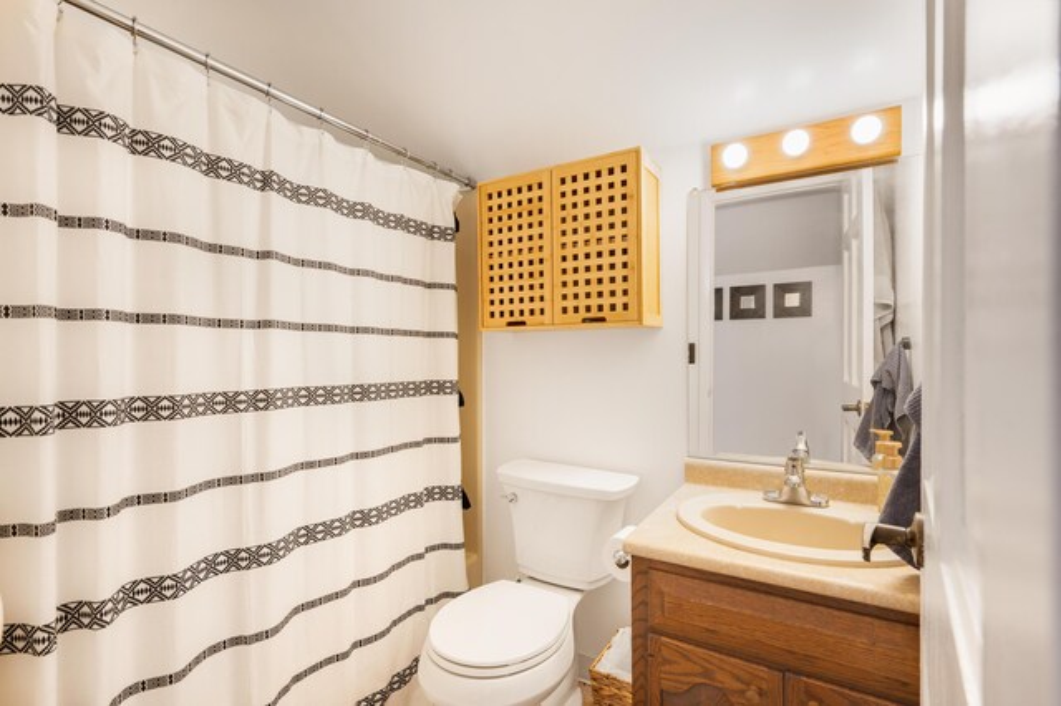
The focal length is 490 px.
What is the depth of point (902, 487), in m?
1.001
